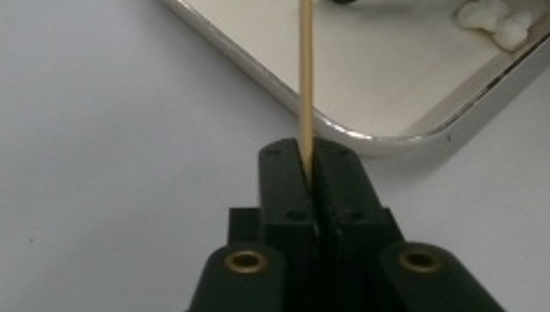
Which is further into the scene, point column 421, row 296 or point column 465, row 216? Point column 465, row 216 is farther.
Tell me which of point column 530, row 181 and point column 255, row 15 is more distant from the lens. I'd go with point column 255, row 15.
How far back from the lens is point column 47, row 292, in m? I'd say 0.139 m.
